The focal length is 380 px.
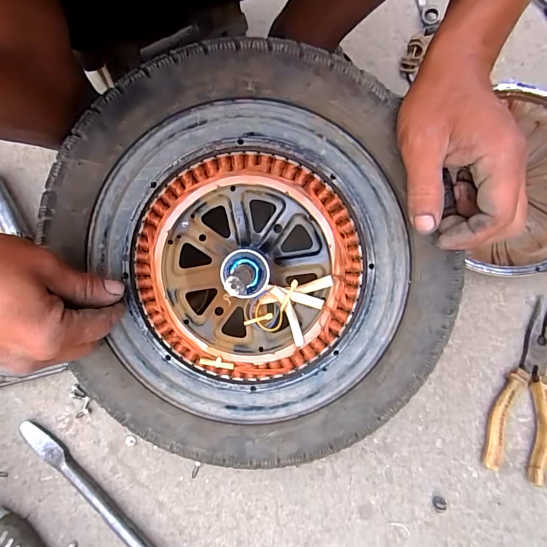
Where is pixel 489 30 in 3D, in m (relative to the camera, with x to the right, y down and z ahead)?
(0.147, -0.165, 0.270)

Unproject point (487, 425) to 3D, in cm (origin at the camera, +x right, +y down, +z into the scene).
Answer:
(21.8, 15.5, 37.8)

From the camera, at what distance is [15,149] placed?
561mm

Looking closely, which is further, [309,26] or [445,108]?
[309,26]

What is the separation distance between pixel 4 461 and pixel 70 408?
8.2 cm

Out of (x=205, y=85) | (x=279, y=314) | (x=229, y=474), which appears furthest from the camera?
(x=229, y=474)

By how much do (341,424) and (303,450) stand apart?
0.040 metres

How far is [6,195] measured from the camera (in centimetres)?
49.6

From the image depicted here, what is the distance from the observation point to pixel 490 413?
0.382 m

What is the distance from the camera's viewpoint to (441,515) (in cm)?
35.1

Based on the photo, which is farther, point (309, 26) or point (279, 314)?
point (309, 26)

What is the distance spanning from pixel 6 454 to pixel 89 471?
9.6cm

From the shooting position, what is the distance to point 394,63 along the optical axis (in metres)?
0.586

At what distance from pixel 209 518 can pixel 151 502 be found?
61 mm

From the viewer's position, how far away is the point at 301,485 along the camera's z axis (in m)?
0.369

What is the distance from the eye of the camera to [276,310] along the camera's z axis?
13.52 inches

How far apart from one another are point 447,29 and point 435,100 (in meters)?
0.056

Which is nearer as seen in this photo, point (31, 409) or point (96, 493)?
point (96, 493)

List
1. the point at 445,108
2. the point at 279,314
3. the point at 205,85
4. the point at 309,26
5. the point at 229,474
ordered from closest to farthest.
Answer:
the point at 445,108 → the point at 205,85 → the point at 279,314 → the point at 229,474 → the point at 309,26

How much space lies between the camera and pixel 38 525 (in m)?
0.364

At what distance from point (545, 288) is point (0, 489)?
2.091 ft

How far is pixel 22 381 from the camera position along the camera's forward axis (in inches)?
16.58

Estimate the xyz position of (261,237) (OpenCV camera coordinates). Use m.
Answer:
(-0.011, -0.031, 0.341)
